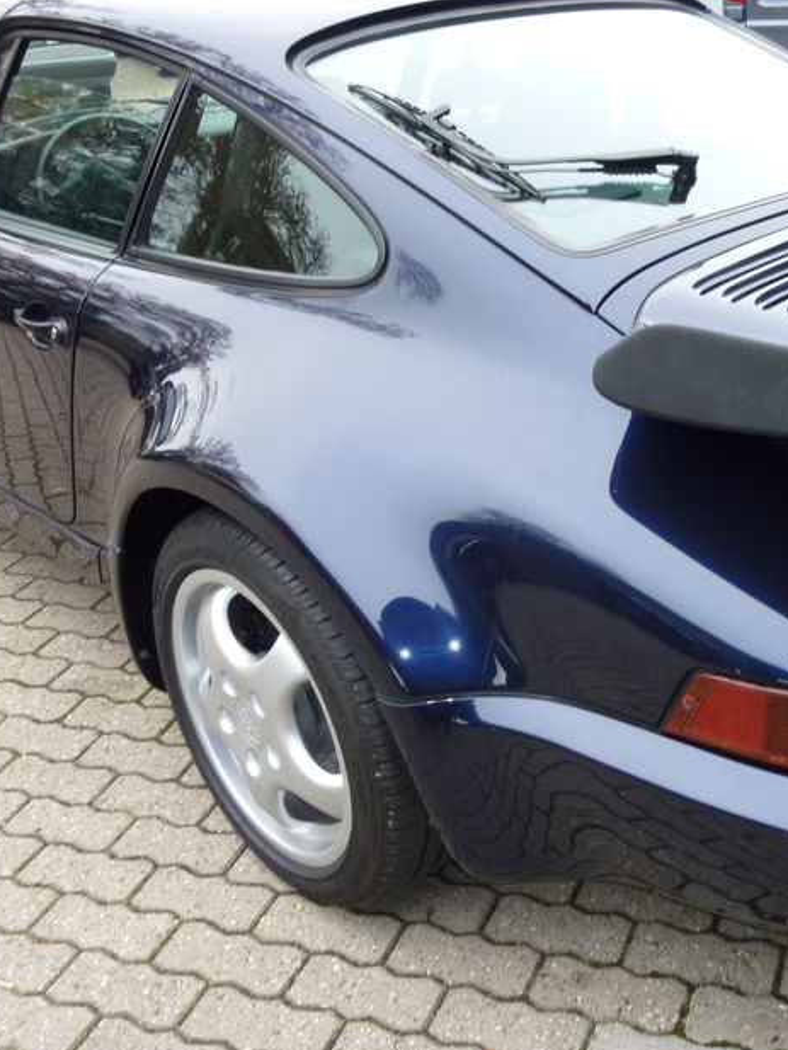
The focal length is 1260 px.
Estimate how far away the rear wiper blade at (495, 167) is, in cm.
185.4
